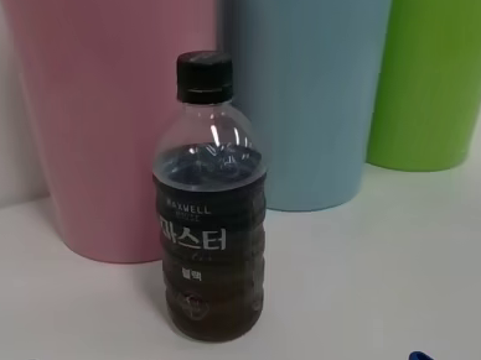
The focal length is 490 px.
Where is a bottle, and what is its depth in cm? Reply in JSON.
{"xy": [210, 204], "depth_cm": 27.0}
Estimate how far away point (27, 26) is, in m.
0.31
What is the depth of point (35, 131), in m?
0.38
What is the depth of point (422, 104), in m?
0.51
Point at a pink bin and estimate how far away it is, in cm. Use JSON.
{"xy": [96, 95], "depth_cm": 32.9}
